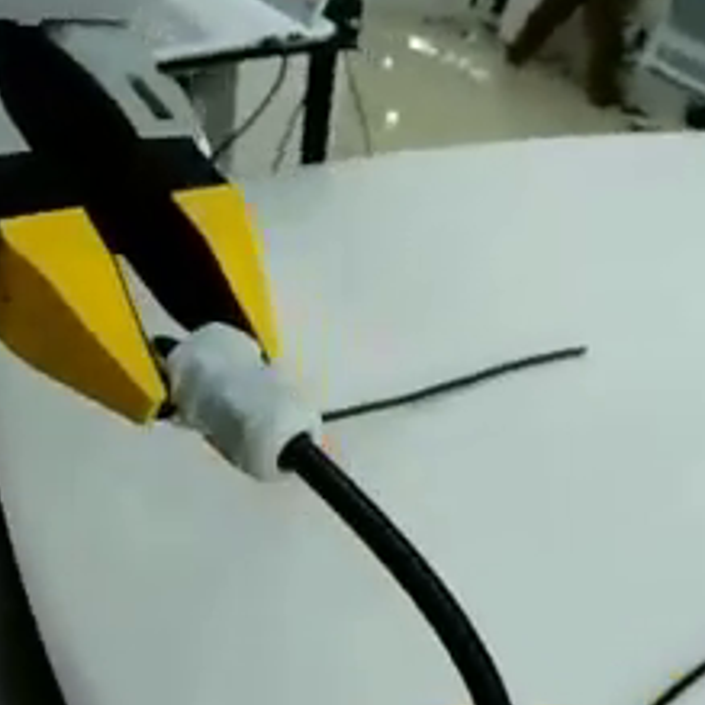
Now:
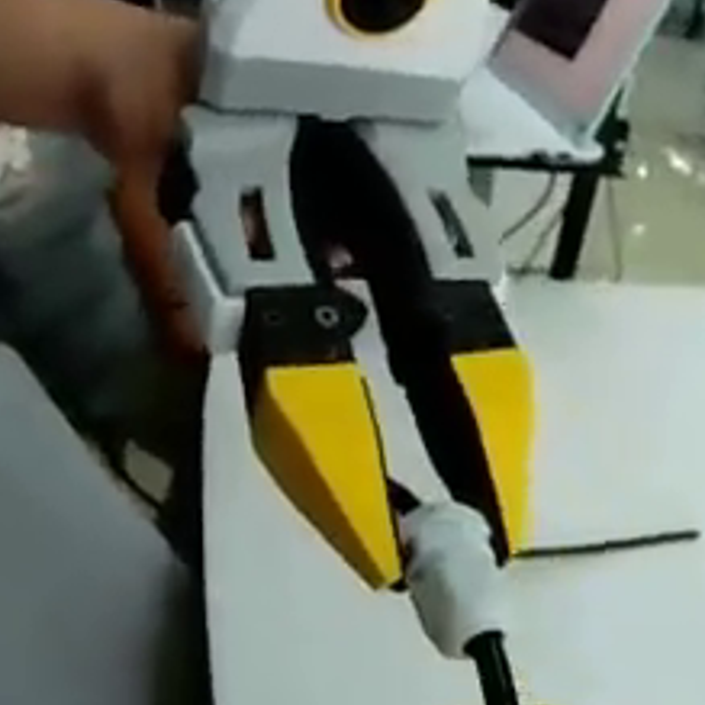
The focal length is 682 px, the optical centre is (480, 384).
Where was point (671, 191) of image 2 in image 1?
[418, 75]
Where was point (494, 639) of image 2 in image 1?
moved
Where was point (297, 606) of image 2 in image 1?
[109, 544]
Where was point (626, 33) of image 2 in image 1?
out of view
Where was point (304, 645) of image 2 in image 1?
[125, 582]
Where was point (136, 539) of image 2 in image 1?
out of view
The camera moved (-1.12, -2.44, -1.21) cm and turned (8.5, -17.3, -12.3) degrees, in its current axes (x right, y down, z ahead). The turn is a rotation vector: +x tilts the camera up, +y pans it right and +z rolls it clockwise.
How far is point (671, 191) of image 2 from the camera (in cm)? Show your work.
Same point in image 1: (418, 75)
Lens distortion: too large to triangulate
Depth by eye ≈ 347.8 cm
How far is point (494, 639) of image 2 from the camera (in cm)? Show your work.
Same point in image 1: it moved, so can't triangulate
Depth by eye ≈ 12.5 cm
